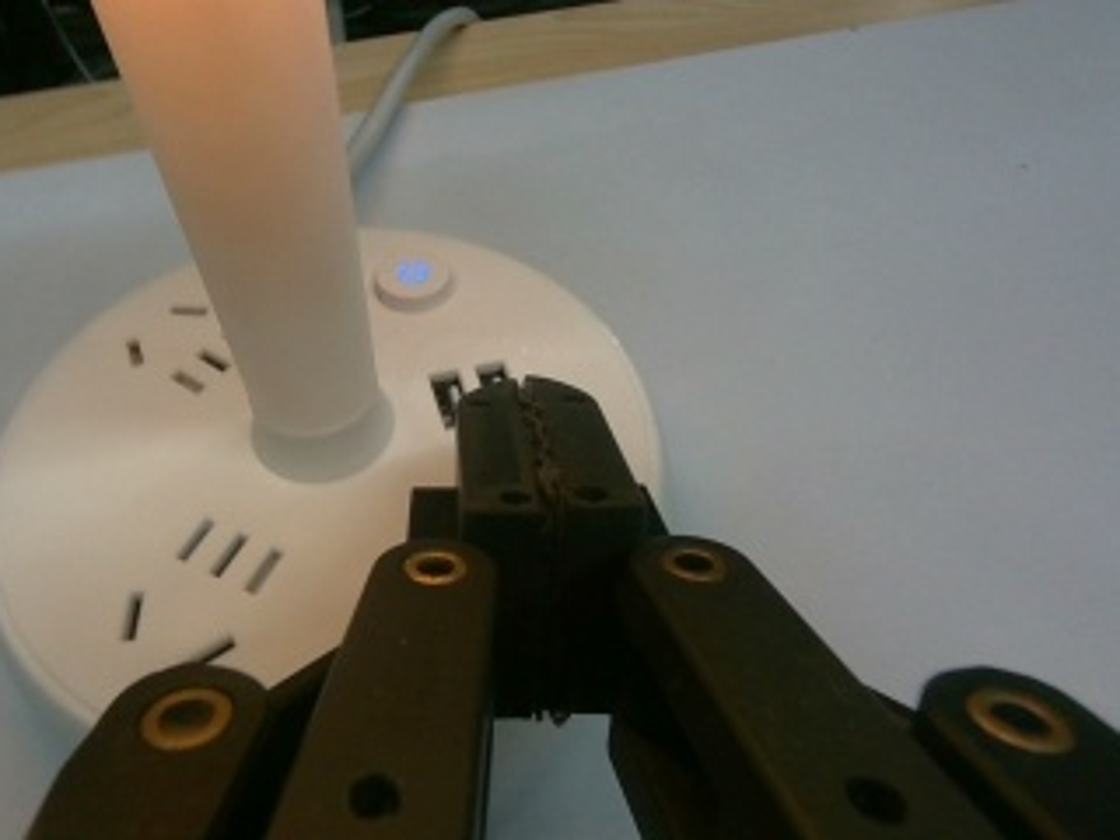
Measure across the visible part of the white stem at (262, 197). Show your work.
Real size ≈ 2.1 cm
Endpoints: (183, 229), (346, 165)
Apparent size = √((346 − 183)² + (229 − 165)²) = 175 px
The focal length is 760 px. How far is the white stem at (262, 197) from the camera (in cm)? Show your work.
Distance from the camera = focal length × real size ÷ apparent size = 760 × 2.1 ÷ 175 = 9.1 cm
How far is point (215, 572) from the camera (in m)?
0.12
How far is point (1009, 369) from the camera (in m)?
0.18
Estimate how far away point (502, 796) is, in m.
0.12
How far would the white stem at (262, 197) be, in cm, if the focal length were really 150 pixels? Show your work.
Distance from the camera = focal length × real size ÷ apparent size = 150 × 2.1 ÷ 175 = 1.8 cm
